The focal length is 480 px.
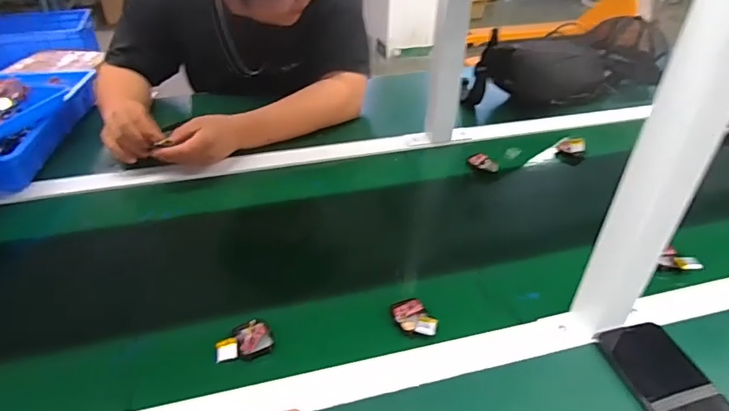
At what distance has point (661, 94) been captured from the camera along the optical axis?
15.15 inches

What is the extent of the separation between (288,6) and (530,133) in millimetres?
453

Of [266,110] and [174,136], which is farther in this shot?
[266,110]

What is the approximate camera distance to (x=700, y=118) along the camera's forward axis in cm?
36.5

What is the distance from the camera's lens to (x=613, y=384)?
1.521 ft

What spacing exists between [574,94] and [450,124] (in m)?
0.316

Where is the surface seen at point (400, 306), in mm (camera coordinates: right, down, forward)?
(41, 112, 540)

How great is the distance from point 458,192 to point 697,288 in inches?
18.11

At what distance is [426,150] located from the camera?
33.68 inches

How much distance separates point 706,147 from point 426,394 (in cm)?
31.7

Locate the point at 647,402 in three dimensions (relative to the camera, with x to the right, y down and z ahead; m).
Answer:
(0.260, 0.181, 0.446)

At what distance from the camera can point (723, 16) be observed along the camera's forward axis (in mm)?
334

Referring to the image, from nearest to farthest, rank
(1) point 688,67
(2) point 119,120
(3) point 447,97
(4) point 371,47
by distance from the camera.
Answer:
(1) point 688,67
(2) point 119,120
(3) point 447,97
(4) point 371,47

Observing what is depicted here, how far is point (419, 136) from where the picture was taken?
0.850 meters

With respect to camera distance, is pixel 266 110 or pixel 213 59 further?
pixel 213 59

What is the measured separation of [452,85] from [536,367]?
1.521ft

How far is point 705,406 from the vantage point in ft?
1.424

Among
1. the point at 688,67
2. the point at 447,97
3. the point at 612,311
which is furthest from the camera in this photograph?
the point at 447,97

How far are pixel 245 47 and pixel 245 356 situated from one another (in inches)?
25.09

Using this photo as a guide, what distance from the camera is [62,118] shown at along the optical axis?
0.804m

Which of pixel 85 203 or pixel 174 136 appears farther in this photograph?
pixel 85 203

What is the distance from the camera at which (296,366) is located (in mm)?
489

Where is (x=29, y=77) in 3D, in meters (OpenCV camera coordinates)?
(-0.616, -0.236, 0.887)
